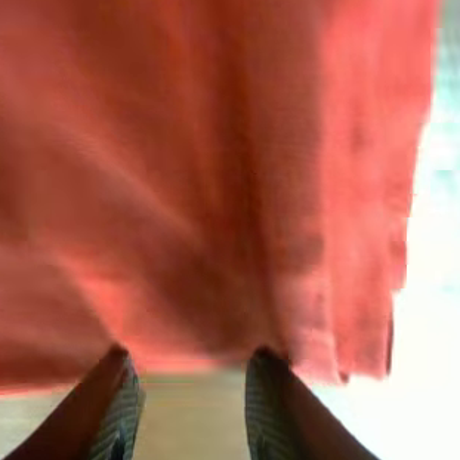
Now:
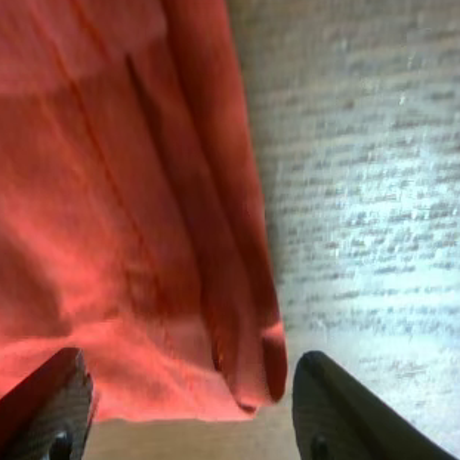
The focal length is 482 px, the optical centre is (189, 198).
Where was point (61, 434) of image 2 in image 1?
on the gripper
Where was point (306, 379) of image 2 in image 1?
on the gripper
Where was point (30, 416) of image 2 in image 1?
on the gripper
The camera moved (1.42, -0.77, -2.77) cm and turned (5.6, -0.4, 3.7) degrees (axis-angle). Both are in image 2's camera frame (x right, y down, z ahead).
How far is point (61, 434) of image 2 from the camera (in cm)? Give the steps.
Match in image 1: it moves with the camera, so can't triangulate
Estimated depth ~ 7.9 cm
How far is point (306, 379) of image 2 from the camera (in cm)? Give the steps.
Match in image 1: it moves with the camera, so can't triangulate
Estimated depth ~ 8.8 cm
